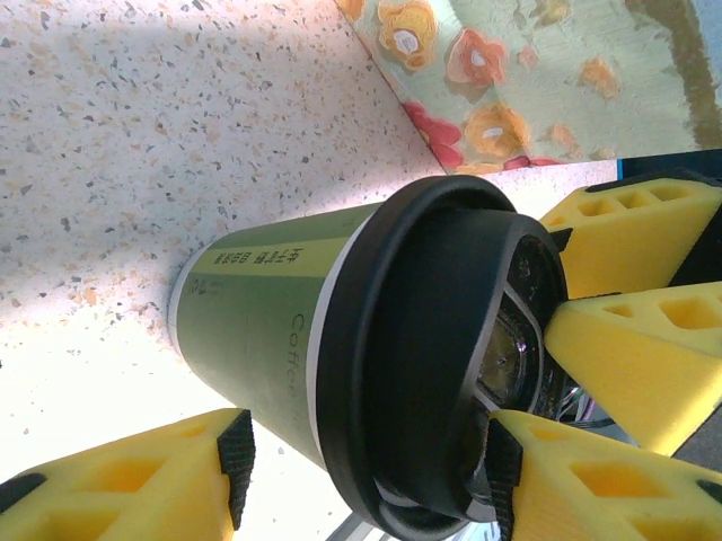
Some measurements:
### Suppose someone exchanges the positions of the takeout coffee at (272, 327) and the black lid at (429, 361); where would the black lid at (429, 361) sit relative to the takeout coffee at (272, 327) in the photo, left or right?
left

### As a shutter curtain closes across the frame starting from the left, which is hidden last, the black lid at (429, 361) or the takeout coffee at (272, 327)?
the black lid

